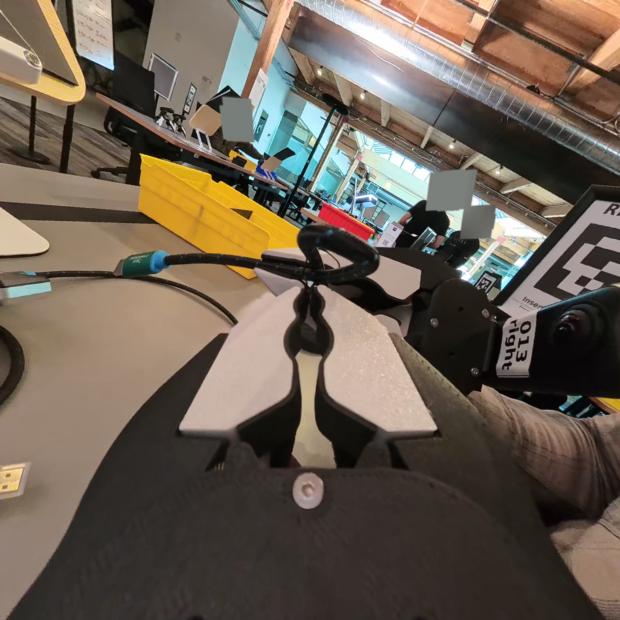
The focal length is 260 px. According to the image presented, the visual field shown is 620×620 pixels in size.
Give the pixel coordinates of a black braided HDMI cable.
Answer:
(338, 250)

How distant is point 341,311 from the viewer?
0.105m

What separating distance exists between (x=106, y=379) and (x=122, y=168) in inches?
134.44

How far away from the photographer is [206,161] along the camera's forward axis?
2.464m

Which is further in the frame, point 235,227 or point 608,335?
point 235,227

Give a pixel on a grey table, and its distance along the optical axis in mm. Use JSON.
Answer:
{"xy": [100, 335], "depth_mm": 246}

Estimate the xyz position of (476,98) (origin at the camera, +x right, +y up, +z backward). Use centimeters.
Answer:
(192.0, 244.7, -300.7)

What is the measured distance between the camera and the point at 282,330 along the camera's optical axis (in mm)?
95

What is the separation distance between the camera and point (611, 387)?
98mm

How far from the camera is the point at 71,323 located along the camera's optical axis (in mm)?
241

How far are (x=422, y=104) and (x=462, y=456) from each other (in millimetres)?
4765

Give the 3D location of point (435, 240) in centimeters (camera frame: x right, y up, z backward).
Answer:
(145.9, 80.5, -302.4)

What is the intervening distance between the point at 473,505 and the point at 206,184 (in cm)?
76.0

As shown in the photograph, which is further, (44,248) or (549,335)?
(44,248)

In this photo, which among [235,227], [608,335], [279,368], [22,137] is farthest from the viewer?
[22,137]

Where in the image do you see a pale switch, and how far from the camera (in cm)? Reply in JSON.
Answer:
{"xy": [23, 287], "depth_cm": 18.2}

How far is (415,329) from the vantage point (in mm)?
172

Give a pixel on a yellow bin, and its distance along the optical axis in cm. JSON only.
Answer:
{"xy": [201, 214], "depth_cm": 47.8}

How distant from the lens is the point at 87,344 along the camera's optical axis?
232 mm

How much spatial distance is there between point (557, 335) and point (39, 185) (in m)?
0.663

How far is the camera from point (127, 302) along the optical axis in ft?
0.981
